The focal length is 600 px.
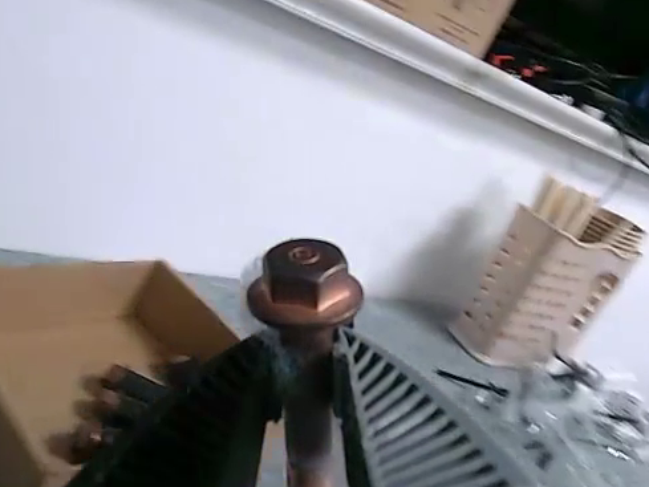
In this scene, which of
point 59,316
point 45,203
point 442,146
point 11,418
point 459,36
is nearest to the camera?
point 11,418

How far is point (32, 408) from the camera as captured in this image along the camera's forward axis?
32.1 centimetres

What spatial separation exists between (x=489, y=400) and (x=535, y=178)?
0.273 metres

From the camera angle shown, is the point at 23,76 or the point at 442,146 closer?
the point at 23,76

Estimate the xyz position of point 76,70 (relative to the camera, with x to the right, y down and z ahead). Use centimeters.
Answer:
(-17.2, -11.9, 41.7)

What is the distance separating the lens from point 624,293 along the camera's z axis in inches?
33.59

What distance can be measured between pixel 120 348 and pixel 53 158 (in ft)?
0.498

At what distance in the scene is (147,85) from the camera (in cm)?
44.4

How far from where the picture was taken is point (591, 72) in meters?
0.699

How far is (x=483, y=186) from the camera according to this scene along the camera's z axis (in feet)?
2.127

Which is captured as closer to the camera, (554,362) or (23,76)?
(23,76)

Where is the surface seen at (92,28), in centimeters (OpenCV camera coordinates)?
(-15.8, -14.6, 40.9)

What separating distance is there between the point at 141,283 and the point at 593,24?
0.745 metres

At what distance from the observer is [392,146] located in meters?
0.569

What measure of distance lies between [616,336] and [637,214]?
213mm

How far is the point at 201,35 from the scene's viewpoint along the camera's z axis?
17.43 inches

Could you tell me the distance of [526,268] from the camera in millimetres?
583

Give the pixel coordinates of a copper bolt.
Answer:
[304,284]
